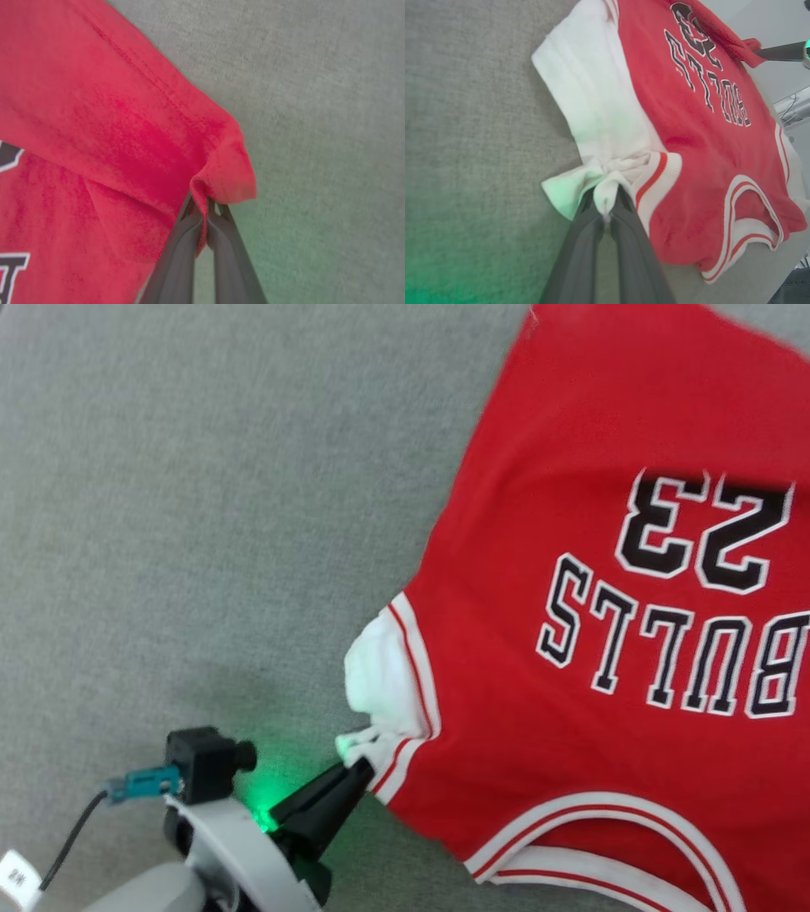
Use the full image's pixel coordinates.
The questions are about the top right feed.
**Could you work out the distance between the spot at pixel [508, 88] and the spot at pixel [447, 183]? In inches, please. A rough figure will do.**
2 in

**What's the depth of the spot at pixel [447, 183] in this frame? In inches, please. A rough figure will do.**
3 in

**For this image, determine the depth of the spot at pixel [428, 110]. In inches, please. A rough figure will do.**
3 in

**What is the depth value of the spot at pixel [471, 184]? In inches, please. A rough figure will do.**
3 in

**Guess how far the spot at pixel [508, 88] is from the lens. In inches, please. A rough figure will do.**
4 in

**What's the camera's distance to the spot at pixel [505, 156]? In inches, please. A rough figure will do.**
3 in

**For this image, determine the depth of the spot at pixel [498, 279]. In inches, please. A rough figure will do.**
3 in

